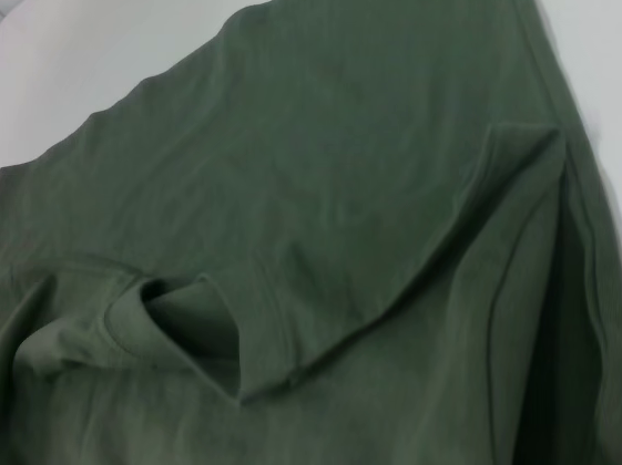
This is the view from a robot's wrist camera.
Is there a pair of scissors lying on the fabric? No, there are no scissors on the fabric.
From this vantage point, how far off is the hemmed sleeve seen at x=252, y=341? ~0.322 m.
For point x=517, y=429 and point x=284, y=109, whose distance to the camera is larger? Point x=284, y=109.
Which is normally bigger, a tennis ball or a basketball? A basketball is normally bigger than a tennis ball.
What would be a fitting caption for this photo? A rumpled dark green garment lies on a white surface.
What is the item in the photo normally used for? It looks like a piece of clothing, which is normally worn to cover the body.
